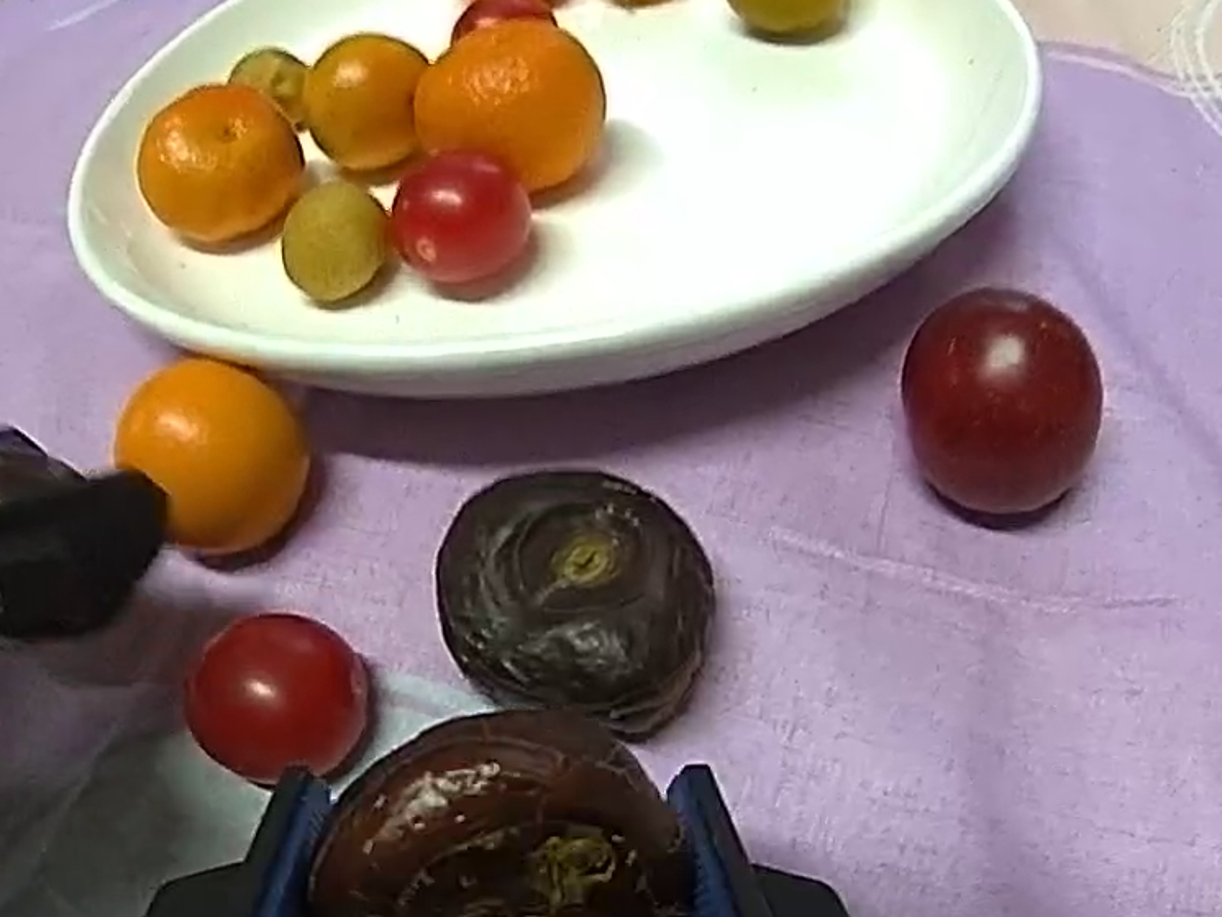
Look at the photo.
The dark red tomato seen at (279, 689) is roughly 3cm across.
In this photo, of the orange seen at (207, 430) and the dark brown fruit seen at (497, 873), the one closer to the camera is the dark brown fruit.
